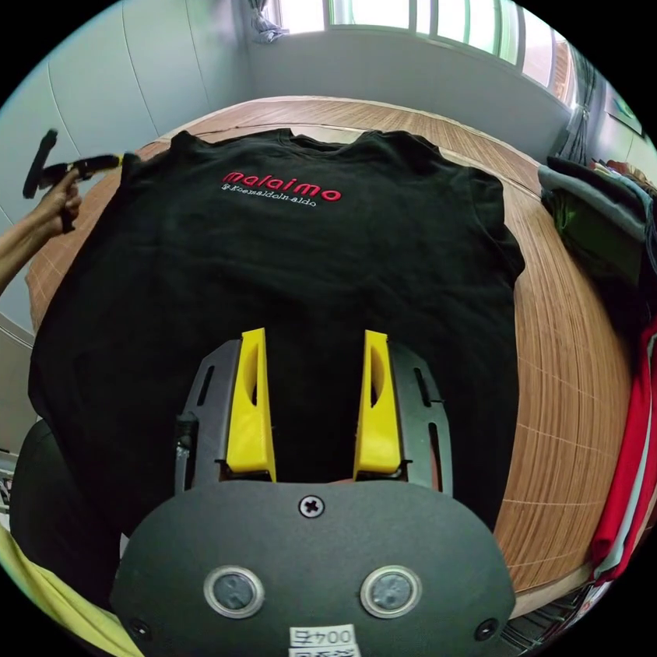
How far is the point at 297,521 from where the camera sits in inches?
1.51

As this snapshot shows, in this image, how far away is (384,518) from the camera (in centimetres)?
4.0

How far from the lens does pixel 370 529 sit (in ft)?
0.123

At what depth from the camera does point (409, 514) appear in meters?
0.040
